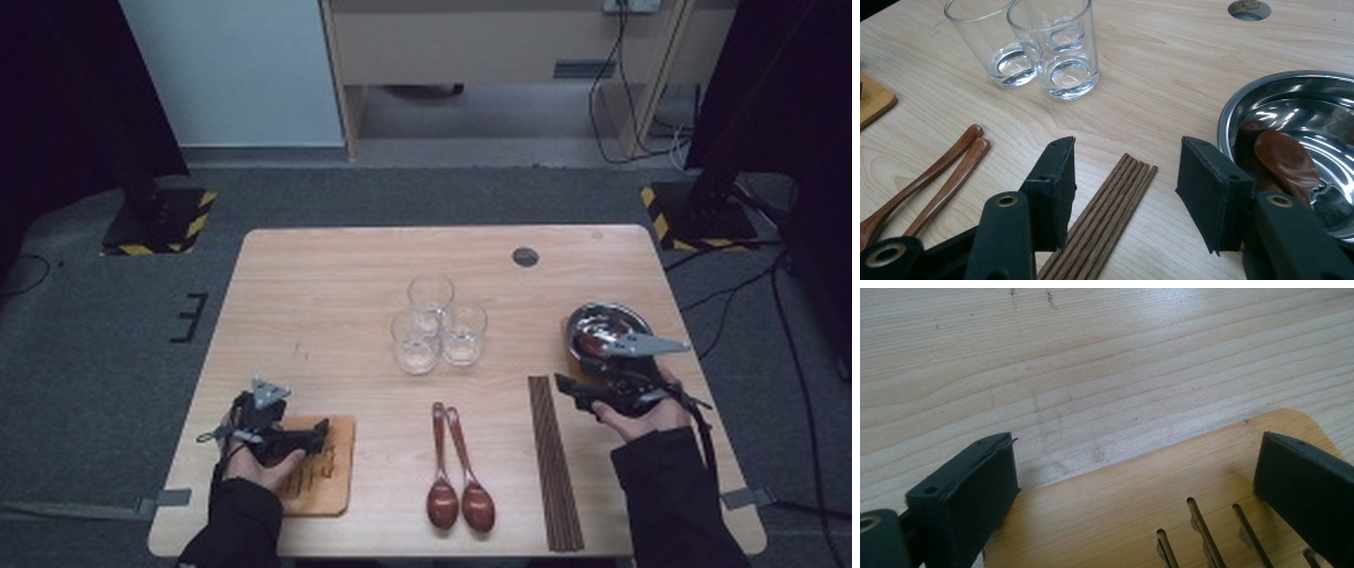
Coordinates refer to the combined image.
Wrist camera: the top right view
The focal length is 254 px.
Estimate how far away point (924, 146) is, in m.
0.25
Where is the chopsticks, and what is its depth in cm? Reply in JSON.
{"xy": [1105, 224], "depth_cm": 18.4}
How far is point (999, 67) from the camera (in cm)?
26.9
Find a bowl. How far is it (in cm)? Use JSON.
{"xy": [1325, 110], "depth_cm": 18.4}
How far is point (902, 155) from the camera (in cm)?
25.0
